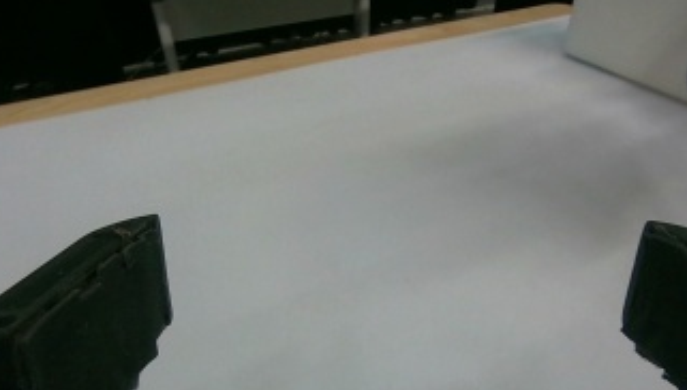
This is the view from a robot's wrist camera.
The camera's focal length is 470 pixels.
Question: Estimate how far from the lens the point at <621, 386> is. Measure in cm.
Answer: about 17.8 cm

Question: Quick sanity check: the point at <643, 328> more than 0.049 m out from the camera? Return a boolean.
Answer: true

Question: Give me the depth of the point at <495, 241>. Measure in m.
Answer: about 0.247 m

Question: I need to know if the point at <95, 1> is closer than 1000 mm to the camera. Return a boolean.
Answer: false

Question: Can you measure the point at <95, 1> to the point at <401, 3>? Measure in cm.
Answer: about 149.5 cm

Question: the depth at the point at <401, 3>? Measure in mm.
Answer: about 2431 mm

